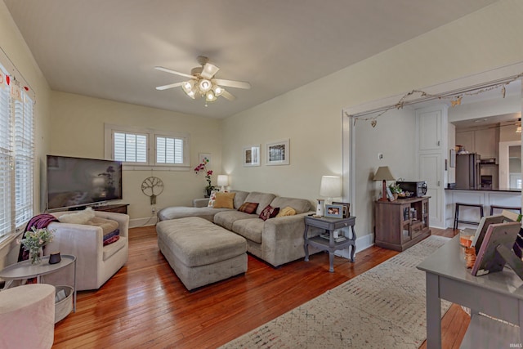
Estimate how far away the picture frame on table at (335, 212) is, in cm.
303.7
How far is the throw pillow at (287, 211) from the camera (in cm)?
343.8
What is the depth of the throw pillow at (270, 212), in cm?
361.9
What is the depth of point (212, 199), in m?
5.14
